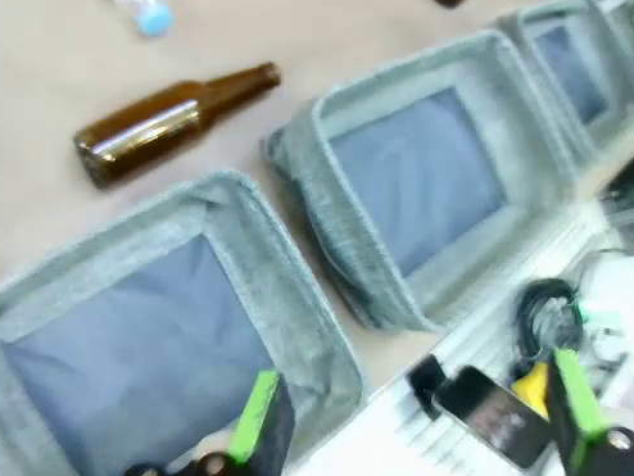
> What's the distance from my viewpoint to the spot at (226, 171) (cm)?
34.1 centimeters
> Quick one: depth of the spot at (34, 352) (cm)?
33.0 centimeters
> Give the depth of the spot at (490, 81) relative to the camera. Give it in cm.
51.0 centimeters
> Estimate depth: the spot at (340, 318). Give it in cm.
45.7 centimeters
